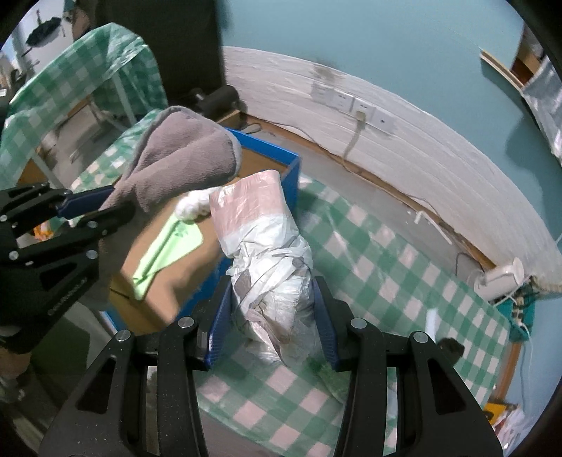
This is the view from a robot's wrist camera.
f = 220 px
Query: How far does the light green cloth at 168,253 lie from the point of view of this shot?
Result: 32.2 centimeters
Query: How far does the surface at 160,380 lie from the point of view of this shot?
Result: 4.4 centimeters
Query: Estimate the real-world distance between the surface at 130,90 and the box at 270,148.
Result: 56.3 centimeters
